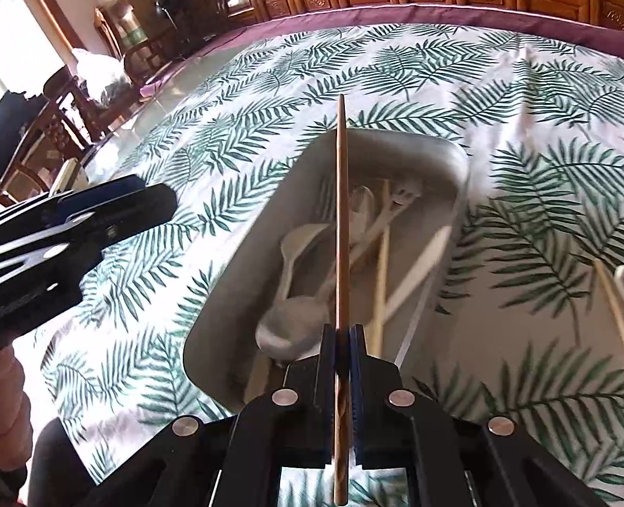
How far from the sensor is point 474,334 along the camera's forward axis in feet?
0.569

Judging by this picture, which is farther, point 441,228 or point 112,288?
point 112,288

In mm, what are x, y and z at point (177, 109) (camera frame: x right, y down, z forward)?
(-278, -291, 562)

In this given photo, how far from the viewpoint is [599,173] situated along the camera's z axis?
0.625ft

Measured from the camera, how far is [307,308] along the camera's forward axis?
0.207 meters

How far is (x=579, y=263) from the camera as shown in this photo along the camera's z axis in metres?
0.166

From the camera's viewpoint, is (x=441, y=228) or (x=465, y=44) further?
(x=465, y=44)

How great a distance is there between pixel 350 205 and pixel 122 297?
26.5cm

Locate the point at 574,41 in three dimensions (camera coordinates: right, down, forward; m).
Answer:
(0.673, -0.576, 0.479)

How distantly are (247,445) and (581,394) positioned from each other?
0.621 feet

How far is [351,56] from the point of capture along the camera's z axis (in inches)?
17.15

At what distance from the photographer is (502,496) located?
0.044 meters

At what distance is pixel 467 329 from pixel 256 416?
152mm

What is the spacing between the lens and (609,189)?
179 millimetres

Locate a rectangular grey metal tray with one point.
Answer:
(442,156)

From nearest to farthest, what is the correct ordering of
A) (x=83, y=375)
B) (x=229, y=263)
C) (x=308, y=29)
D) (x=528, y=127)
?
(x=229, y=263), (x=528, y=127), (x=83, y=375), (x=308, y=29)

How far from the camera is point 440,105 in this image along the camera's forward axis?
29.9 cm

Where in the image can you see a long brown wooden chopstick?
[341, 218]
